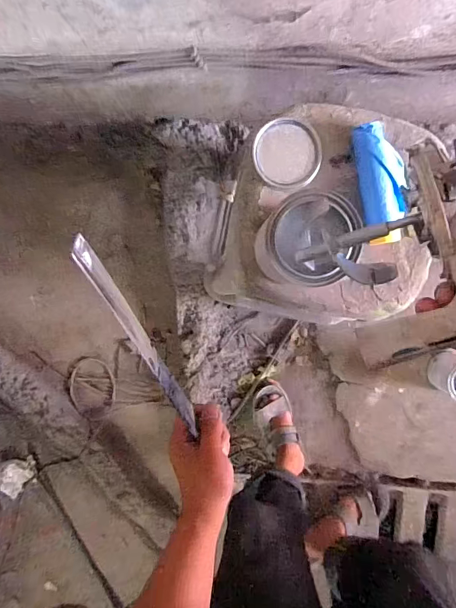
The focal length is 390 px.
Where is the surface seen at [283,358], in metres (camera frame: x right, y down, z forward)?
(0.164, 0.161, 1.148)

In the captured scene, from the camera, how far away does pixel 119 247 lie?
1.221 meters

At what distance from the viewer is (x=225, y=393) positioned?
3.749ft

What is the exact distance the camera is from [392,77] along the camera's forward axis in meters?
0.803

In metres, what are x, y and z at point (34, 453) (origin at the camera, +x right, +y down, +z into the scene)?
(-0.613, 0.472, 1.235)

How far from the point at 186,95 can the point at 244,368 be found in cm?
74.1

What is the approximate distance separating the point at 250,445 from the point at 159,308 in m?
0.493

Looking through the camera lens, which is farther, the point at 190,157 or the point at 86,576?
the point at 86,576

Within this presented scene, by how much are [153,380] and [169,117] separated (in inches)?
29.32

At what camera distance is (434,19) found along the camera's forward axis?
632mm

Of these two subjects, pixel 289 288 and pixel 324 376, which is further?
pixel 324 376

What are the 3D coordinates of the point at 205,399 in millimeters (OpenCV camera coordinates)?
(-64, 276, 1127)

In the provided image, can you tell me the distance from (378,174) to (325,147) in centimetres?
9.3

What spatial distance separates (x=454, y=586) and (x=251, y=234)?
1.231 m

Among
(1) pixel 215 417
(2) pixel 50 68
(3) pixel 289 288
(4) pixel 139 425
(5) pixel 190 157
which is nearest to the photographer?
(1) pixel 215 417

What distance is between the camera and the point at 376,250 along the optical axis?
56.5cm

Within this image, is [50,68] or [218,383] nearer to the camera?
[50,68]

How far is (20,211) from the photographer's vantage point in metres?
1.232

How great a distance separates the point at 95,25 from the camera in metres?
0.685

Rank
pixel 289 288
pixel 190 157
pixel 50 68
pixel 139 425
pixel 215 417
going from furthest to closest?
pixel 139 425 → pixel 190 157 → pixel 50 68 → pixel 289 288 → pixel 215 417

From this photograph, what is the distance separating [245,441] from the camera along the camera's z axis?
117.0cm

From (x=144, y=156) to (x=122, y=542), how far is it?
119.3 centimetres

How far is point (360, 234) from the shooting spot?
1.208 feet
